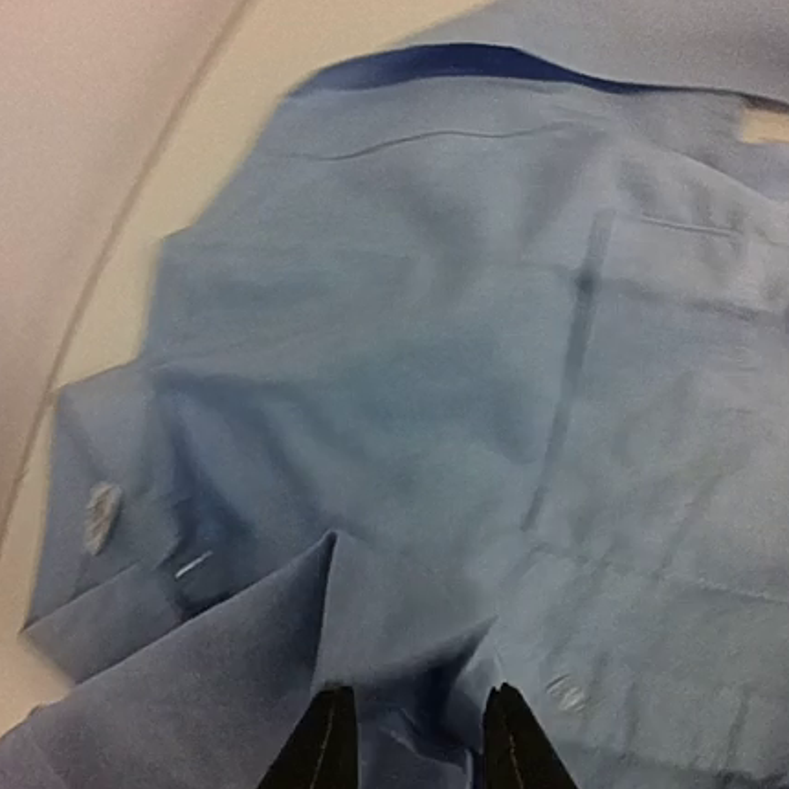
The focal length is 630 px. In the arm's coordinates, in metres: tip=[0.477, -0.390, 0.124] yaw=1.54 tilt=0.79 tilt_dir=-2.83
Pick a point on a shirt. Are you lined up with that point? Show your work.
Shirt: pixel (674, 426)
Where the gripper would land if lowered vertically: (524, 649)
Error right in the picture ≈ 0.053 m
Error up in the picture ≈ 0.070 m
Picture right, in the arm's axes = (cos(yaw), sin(yaw)) = (cos(1.54), sin(1.54)) = (0.031, 1.000)
Picture up, in the arm's axes = (-sin(yaw), cos(yaw)) = (-1.000, 0.031)
Move = error right · picture right + error up · picture up = 0.053 · (0.031, 1.000) + 0.070 · (-1.000, 0.031) = (-0.068, 0.055) m
Target = tip + move = (0.477, -0.390) + (-0.068, 0.055) = (0.409, -0.335) m
Length of the move = √((-0.068)² + 0.055²) = 0.087 m
Lined up (within 0.02 m)? 0.087 ≥ 0.02, so no
